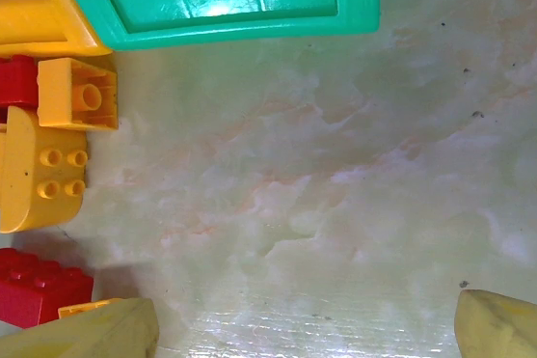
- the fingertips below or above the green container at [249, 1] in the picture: Below
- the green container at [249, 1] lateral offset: Left by 21 millimeters
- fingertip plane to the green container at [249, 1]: 87 millimeters
